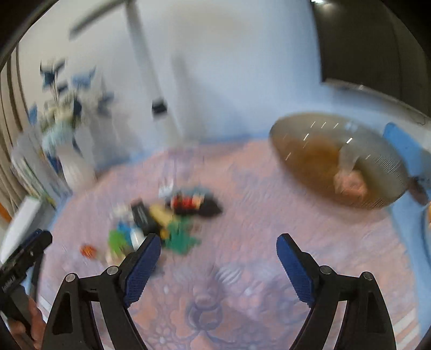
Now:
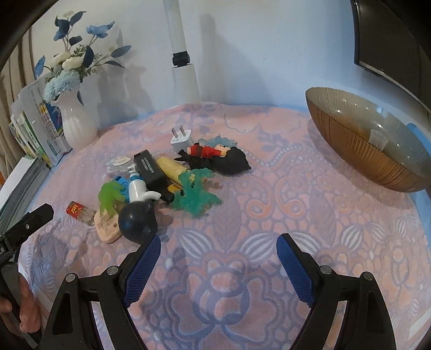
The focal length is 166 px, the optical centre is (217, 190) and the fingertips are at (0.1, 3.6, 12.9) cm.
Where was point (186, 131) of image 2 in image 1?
[170, 183]
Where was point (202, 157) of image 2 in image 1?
[182, 208]
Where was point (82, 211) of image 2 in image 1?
[95, 253]
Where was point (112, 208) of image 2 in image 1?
[119, 250]
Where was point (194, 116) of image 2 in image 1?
[177, 162]
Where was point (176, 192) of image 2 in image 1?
[166, 236]
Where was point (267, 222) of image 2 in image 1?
[235, 255]
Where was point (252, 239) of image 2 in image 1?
[224, 269]
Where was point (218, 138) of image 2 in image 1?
[196, 188]
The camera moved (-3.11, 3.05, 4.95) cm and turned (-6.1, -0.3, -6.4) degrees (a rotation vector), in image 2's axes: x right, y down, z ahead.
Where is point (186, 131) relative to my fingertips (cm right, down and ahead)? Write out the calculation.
In image 1: (170, 183)
Lens distortion: small
With the camera's turn undone = (170, 183) rotated by (6.1, 0.3, 6.4) degrees = (172, 160)
Parallax in y = 160 - 131 = 29 px
Pixels from centre = 160 - 190 = -30 px
Depth = (focal length × move down - pixels from centre × move ahead) / parallax = (166 × 3.05 - (-30) × 4.95) / 29 = (506.3 - (-148.5)) / 29 = 654.8 / 29 = 22.6 cm
Right of the camera ≈ -4.5 cm
Down from the camera ≈ -8.4 cm
From the fingertips = (right, down, depth) - fingertips = (-4.5, -8.4, 22.6) - (0.1, 3.6, 12.9) = (-4.6, -12.0, 9.7) cm
Between the fingers? no
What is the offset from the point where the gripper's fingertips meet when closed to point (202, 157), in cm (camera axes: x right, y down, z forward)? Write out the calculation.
In image 1: (182, 208)
Lens distortion: small
With the camera's turn undone = (182, 208) rotated by (6.1, 0.3, 6.4) degrees = (182, 186)
Parallax in y = 186 - 157 = 29 px
Pixels from centre = 186 - 190 = -4 px
Depth = (focal length × move down - pixels from centre × move ahead) / parallax = (166 × 3.05 - (-4) × 4.95) / 29 = (506.3 - (-19.8)) / 29 = 526.1 / 29 = 18.1 cm
Right of the camera = (x - centre x) × depth / focal length = (202 - 217) × 18.1 / 166 = -1.6 cm
Down from the camera = (y - centre y) × depth / focal length = (157 - 190) × 18.1 / 166 = -3.6 cm
From the fingertips = (right, down, depth) - fingertips = (-1.6, -3.6, 18.1) - (0.1, 3.6, 12.9) = (-1.7, -7.2, 5.2) cm
Between the fingers? no
